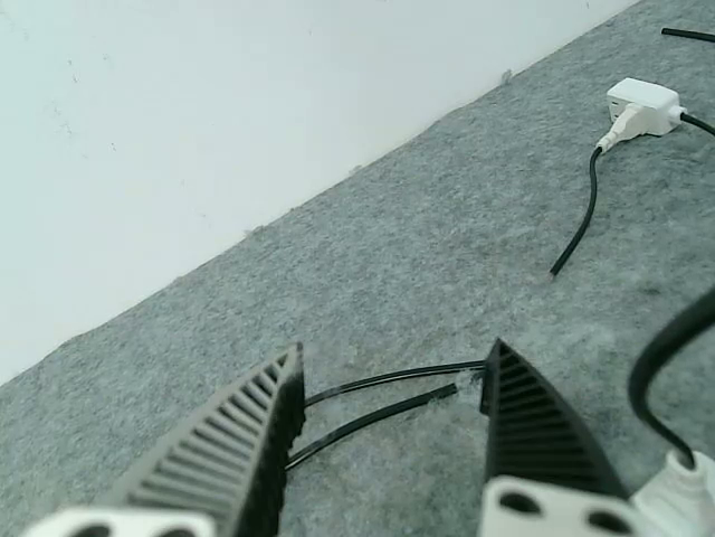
[request] From where this photo was taken, how far away is the spot at pixel (20,414)?
[reply] 391mm.
[request] Is it the spot at pixel (668,82) or the spot at pixel (484,300) that's closer to the camera?
[reply] The spot at pixel (484,300).
[request] From where the camera sits, does the spot at pixel (628,82) lie nearer than the spot at pixel (472,283)? True or false?
[reply] False.
[request] What distance separates the spot at pixel (279,34) from the camera?
[reply] 428mm.
